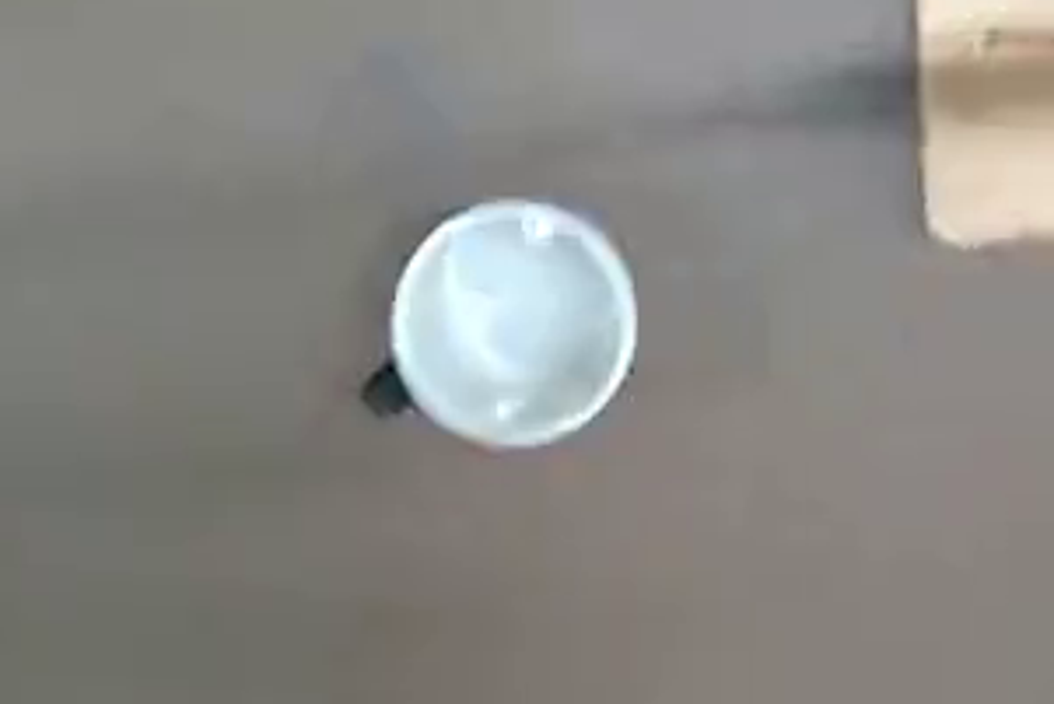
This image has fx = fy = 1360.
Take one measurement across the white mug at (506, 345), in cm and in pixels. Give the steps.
Physical size ≈ 10.2 cm
Edges: (474, 444), (554, 205)
Size in the image = √((554 - 474)² + (444 - 205)²) = 252 px
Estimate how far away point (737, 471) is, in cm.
64.5
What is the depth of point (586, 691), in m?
0.665
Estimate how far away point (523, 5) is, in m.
0.595
